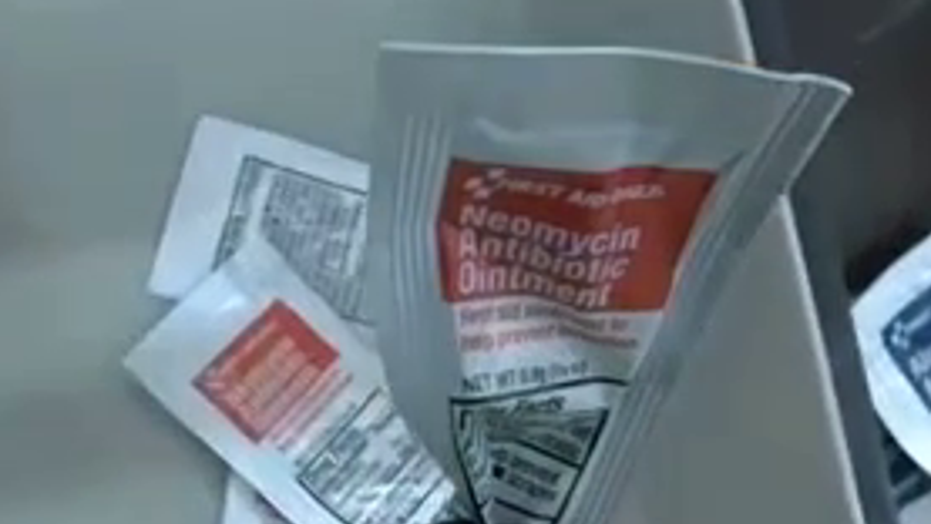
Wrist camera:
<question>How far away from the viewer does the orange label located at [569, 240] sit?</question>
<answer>about 10.3 cm</answer>
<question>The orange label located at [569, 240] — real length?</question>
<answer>about 2.3 cm</answer>
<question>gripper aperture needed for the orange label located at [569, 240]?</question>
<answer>about 1.3 cm</answer>
